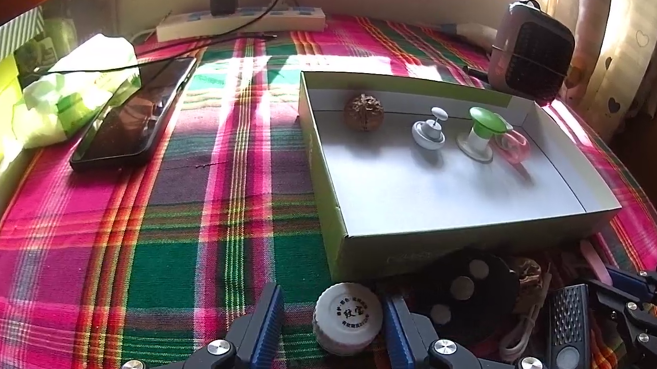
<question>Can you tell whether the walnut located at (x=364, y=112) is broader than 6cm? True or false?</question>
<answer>False</answer>
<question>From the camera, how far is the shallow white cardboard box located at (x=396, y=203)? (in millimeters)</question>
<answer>170</answer>
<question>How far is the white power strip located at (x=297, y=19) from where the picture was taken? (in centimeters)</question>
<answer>35.7</answer>
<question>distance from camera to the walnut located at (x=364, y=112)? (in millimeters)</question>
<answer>194</answer>
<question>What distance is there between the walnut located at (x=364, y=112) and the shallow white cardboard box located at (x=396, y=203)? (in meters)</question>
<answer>0.070</answer>
